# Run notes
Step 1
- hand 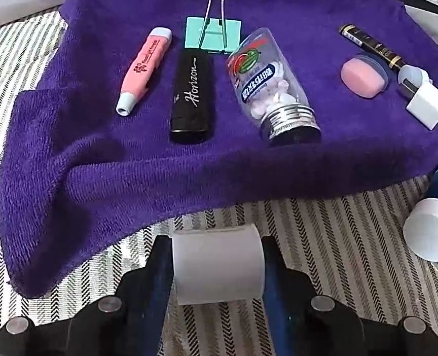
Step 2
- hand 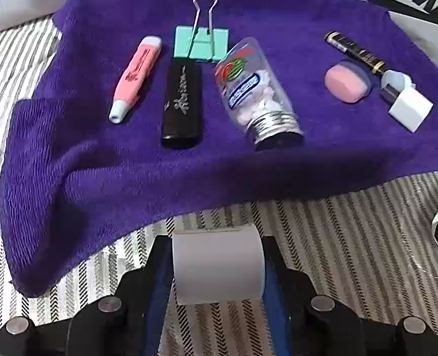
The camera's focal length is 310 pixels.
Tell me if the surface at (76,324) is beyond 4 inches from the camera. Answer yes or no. No
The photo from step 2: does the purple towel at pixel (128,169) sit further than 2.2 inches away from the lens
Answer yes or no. Yes
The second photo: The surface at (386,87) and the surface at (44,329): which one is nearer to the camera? Of the surface at (386,87) and the surface at (44,329), the shallower in depth is the surface at (44,329).
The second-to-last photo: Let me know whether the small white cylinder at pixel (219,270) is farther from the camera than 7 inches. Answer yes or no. No
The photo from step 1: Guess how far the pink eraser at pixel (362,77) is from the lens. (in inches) The depth of the pink eraser at pixel (362,77) is 8.1 inches.
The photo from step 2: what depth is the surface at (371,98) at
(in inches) The range from the camera to the surface at (371,98) is 9.5 inches.
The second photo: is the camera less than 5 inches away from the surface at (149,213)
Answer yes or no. No
